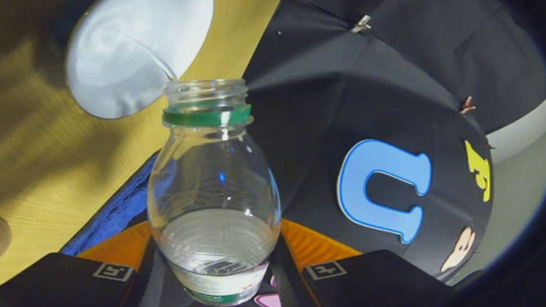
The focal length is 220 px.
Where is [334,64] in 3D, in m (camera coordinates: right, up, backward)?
(0.192, 0.275, -0.547)

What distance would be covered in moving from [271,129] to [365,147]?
242 mm

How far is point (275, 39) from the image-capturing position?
57.6 cm

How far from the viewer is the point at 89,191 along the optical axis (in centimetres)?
16.7

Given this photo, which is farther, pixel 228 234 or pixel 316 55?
pixel 316 55

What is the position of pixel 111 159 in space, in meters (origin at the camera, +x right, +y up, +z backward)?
(-0.170, -0.009, -0.186)

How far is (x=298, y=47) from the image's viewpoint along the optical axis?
564 mm

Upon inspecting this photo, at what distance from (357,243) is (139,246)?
39.7cm

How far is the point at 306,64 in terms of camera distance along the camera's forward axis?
1.830ft

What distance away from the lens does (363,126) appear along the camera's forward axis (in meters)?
0.521

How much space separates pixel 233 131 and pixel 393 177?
0.491 m

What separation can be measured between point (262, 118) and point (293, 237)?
1.521 ft

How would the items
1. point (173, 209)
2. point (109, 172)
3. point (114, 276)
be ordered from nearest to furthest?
point (114, 276), point (173, 209), point (109, 172)

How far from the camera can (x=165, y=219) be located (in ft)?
0.279

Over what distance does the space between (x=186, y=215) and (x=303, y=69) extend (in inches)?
22.47

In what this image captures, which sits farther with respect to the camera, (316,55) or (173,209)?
(316,55)

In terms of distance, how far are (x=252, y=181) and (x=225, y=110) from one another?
0.036 metres

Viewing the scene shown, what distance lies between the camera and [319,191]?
42.4 centimetres

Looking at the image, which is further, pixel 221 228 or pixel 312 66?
pixel 312 66

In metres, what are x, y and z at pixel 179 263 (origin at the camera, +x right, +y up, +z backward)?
(-0.043, -0.066, -0.091)

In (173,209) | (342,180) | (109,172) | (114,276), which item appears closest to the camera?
(114,276)

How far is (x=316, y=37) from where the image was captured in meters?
0.559

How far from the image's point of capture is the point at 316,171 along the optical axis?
45.8 cm
